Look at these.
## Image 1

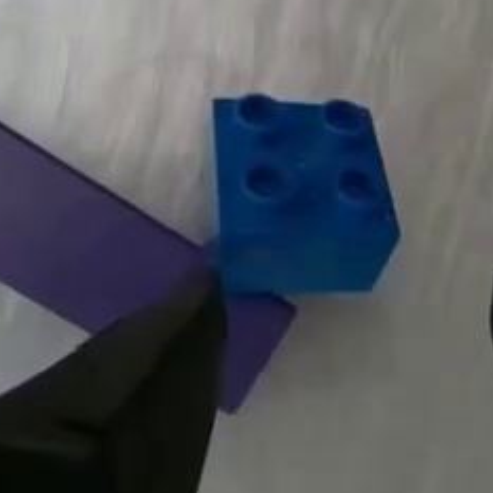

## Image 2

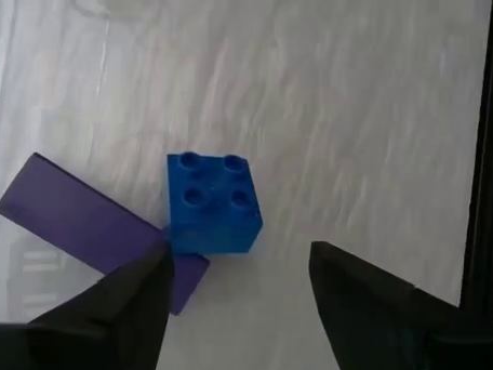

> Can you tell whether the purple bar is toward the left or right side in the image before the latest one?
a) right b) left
b) left
